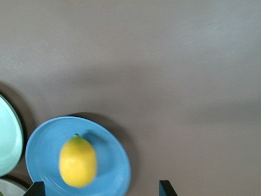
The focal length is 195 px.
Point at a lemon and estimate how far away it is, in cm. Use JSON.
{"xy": [77, 161], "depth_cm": 30.7}
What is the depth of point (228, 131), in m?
0.31
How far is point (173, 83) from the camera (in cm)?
30.5
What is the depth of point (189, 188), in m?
0.35
